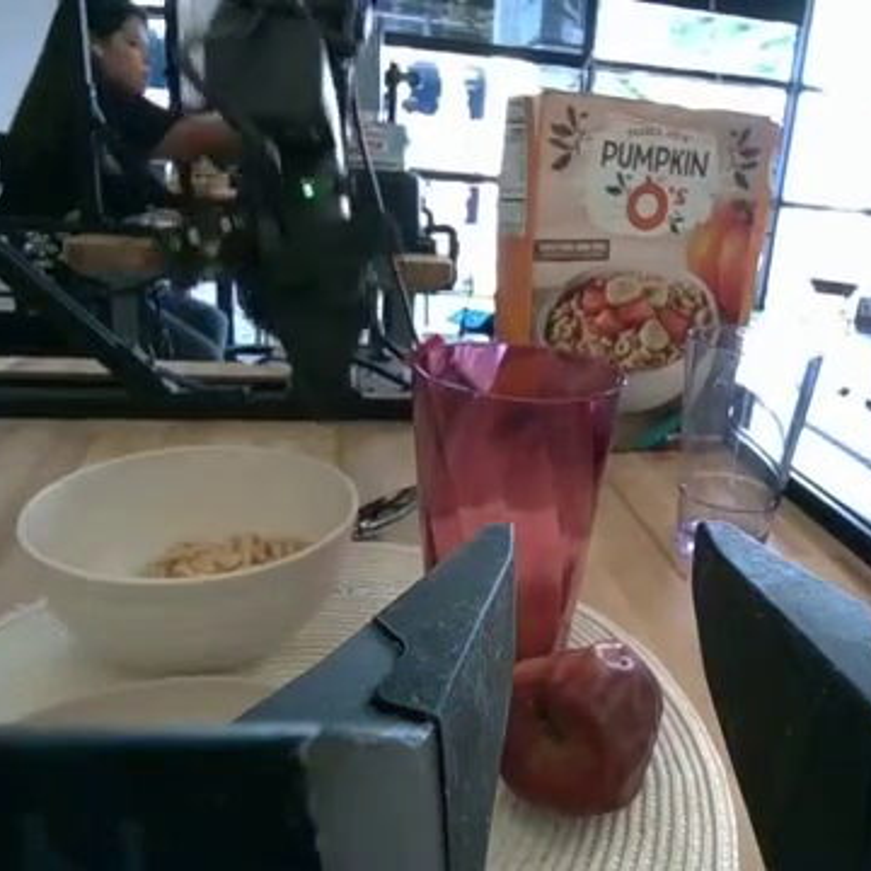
[request] What would it take, sideways and vertically, for the arm to point at the placemat at column 10, row 668?
[reply] Approximately 197 mm to the left and 117 mm down.
[request] What's the approach-axis offset to the placemat at column 10, row 668 from the fingertips?
[reply] 130 mm forward.
[request] What depth would a depth sensor at the camera report for the fruit at column 586, row 705?
[reply] That's 236 mm.
